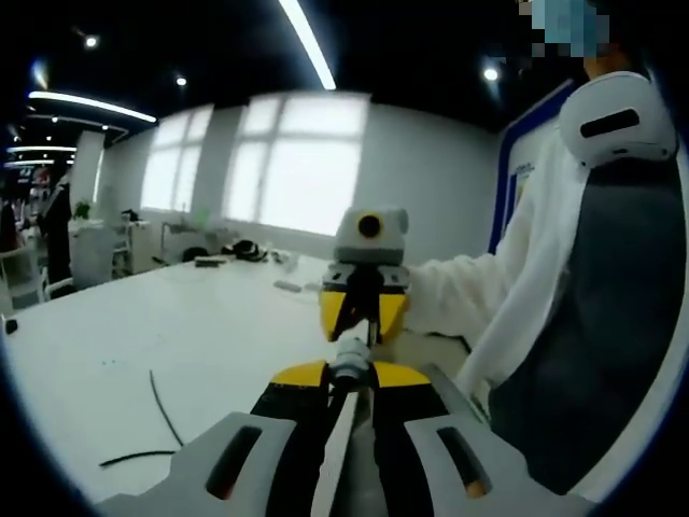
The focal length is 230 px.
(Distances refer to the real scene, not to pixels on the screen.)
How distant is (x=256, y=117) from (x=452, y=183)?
2.566 meters

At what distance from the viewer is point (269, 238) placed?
103.63 inches

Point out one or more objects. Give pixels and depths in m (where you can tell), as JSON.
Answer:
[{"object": "cable gland", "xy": [351, 360]}, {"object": "counter", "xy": [163, 323], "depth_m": 0.553}]

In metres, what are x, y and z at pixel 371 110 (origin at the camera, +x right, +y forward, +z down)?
(0.280, 2.240, -1.725)

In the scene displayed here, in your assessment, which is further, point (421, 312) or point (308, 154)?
point (308, 154)

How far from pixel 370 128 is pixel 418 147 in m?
0.573

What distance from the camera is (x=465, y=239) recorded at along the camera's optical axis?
7.635 ft

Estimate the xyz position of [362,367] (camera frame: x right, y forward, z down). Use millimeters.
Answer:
(7, 106, 55)

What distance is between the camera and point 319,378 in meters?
0.084

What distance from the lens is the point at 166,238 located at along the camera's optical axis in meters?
2.403

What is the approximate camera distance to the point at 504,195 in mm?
1942

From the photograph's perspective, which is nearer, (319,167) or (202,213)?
(319,167)

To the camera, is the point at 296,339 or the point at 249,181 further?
the point at 249,181

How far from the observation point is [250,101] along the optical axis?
236.2cm

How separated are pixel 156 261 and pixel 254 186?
2.007 meters

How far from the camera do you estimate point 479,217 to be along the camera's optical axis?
2262 mm

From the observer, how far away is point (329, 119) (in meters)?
2.318

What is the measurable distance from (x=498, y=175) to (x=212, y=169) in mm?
3575
